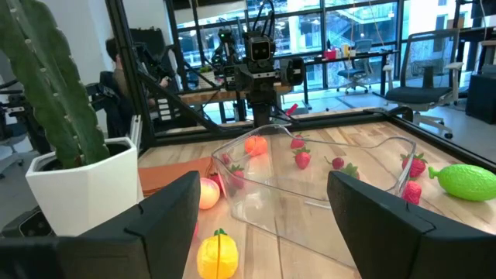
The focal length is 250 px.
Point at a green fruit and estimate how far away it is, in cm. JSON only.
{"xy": [467, 181], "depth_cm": 35.7}
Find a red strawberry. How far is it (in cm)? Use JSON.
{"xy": [419, 162], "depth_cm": 44.7}
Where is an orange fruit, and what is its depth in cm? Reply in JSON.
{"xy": [252, 142], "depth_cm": 50.1}
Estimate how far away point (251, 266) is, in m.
0.30
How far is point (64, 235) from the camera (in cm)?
33.1
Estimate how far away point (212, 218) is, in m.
0.40
